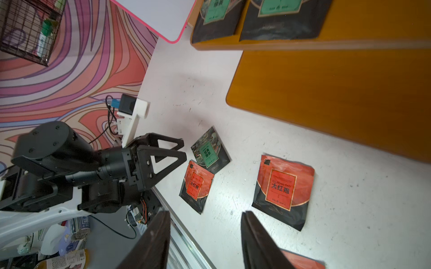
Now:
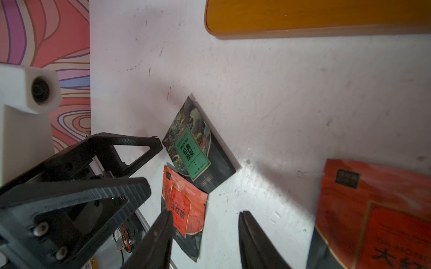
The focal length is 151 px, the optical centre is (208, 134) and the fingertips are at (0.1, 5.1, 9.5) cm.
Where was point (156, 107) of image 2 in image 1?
[190, 128]
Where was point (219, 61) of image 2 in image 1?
[229, 115]
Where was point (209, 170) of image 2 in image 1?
[216, 162]
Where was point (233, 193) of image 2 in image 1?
[227, 172]
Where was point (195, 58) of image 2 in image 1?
[218, 110]
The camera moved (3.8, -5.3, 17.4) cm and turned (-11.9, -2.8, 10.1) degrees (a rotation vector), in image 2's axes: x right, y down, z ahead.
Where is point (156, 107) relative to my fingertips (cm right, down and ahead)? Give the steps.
Match in image 1: (190, 128)
Lens distortion: small
Without the rotation = (190, 128) rotated by (11.9, 2.8, -10.1) degrees = (193, 99)
Shift in x = 193 − 156 = 37 px
Pixels from centre = 193 − 208 = -15 px
Depth = (focal length × move right − pixels from centre × move ahead) / shift = (151 × 3.8 − (-15) × 17.4) / 37 = (573.8 − (-261)) / 37 = 834.8 / 37 = 22.6 cm
Right of the camera ≈ -7.7 cm
Down from the camera ≈ -3.7 cm
From the fingertips = (right, down, depth) − fingertips = (-7.7, -3.7, 22.6) − (0.1, 5.1, 9.5) = (-7.8, -8.8, 13.1) cm
If I closed now, would that point be between the fingertips? no
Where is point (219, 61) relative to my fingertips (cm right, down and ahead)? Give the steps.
Match in image 1: (229, 115)
Lens distortion: small, but non-square pixels can throw off triangulation
Depth ≈ 14.0 cm
Right of the camera ≈ 1.0 cm
Down from the camera ≈ -6.3 cm
From the fingertips = (right, down, depth) − fingertips = (1.0, -6.3, 14.0) − (0.1, 5.1, 9.5) = (0.9, -11.4, 4.5) cm
If I closed now, would that point be between the fingertips? no
